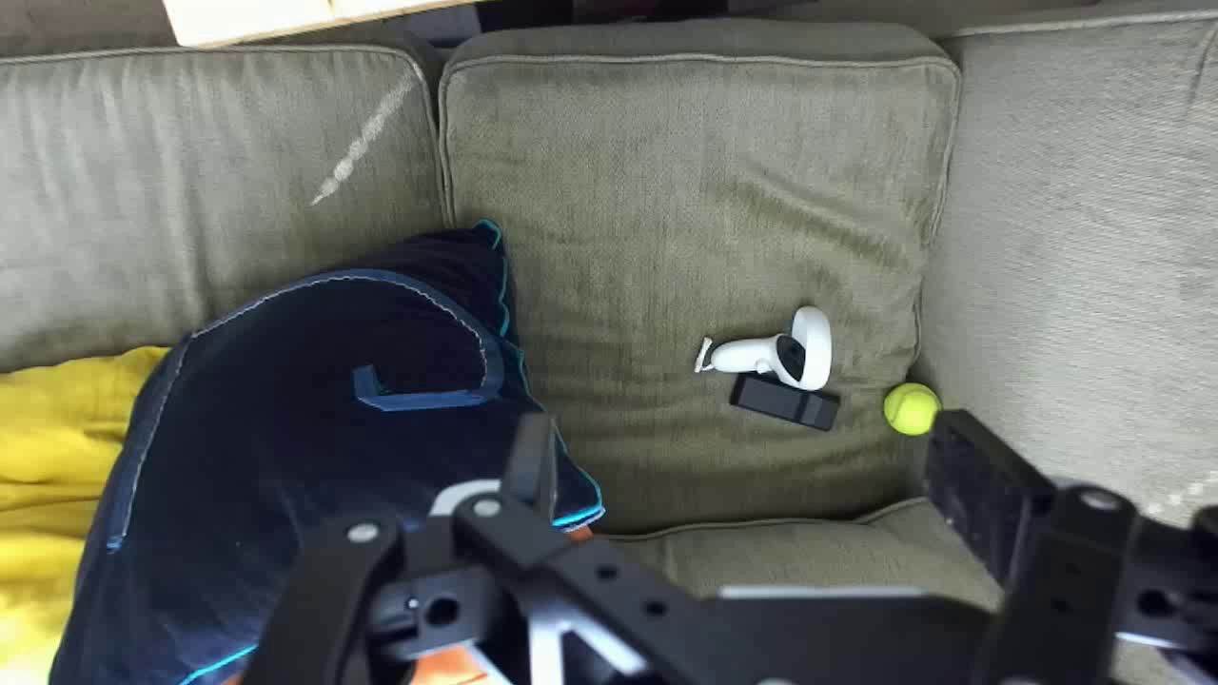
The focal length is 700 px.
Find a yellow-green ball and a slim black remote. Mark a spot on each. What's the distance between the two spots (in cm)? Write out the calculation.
Yellow-green ball: pixel (913, 408), depth ≈ 83.2 cm
Slim black remote: pixel (785, 401), depth ≈ 83.6 cm
Difference across the image ≈ 15.1 cm
Depth difference = 83.6 - 83.2 = 0.4 cm
Distance = √(difference across the image² + depth difference²) = √(15.1² + 0.4²) = 15.1 cm
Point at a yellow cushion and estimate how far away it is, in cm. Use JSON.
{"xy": [76, 476], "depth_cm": 69.8}
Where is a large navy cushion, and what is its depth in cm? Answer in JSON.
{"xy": [294, 429], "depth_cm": 49.2}
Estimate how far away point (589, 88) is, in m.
0.724
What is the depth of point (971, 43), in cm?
73.9
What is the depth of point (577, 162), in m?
0.747
